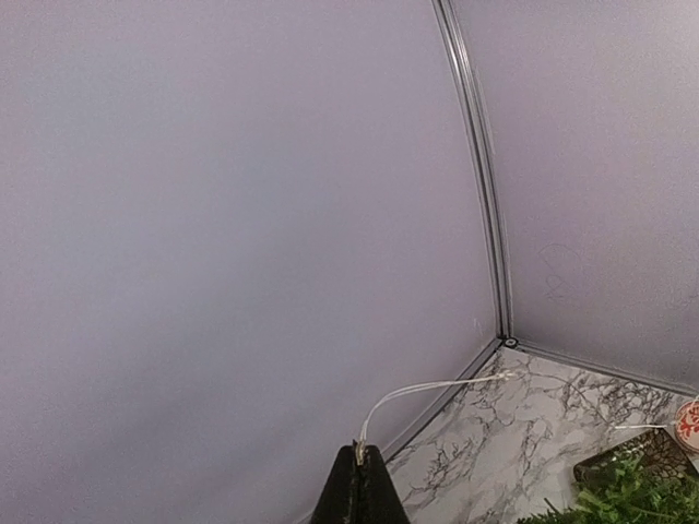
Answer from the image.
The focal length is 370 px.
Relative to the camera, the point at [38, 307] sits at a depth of 29.7 cm.
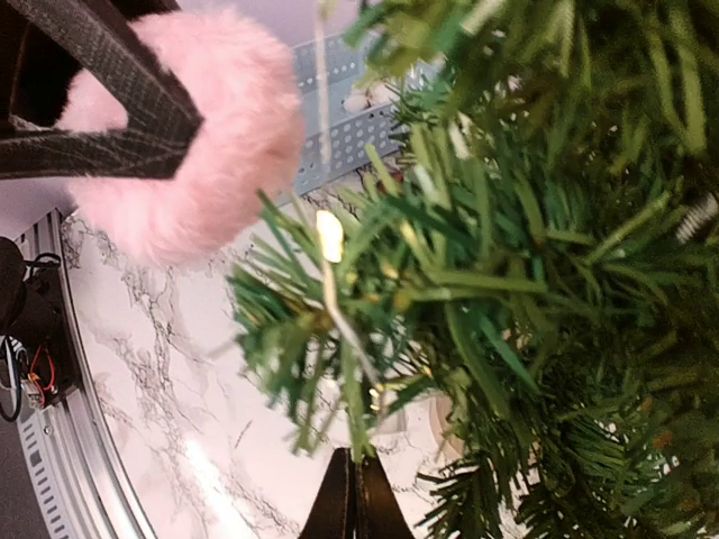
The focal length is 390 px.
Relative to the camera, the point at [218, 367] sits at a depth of 33.1 cm.
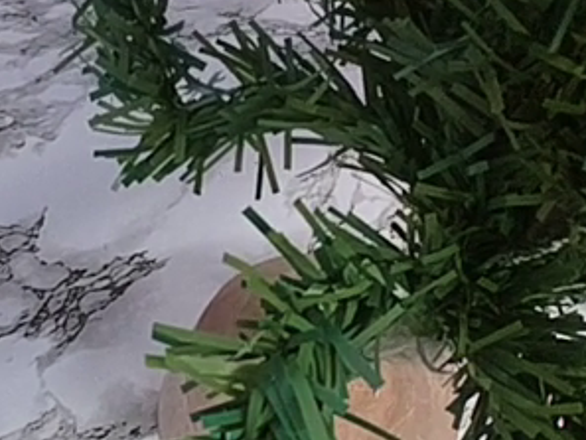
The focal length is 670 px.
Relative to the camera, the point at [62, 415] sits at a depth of 23.8 cm.
